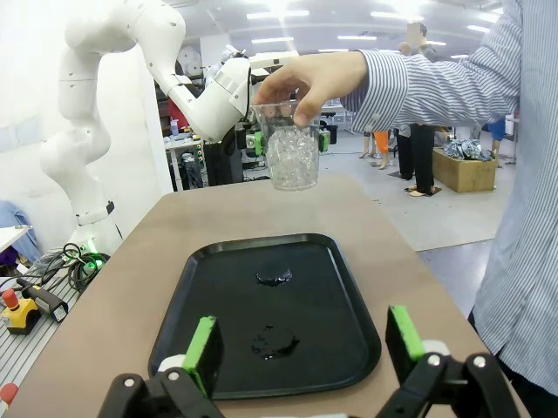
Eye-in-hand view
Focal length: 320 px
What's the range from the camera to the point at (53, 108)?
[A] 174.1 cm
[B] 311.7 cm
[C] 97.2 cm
[A]
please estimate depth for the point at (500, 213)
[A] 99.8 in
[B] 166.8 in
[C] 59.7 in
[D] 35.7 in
[A]
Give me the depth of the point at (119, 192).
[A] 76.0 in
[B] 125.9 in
[A]
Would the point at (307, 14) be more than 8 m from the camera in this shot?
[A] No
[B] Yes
[A]
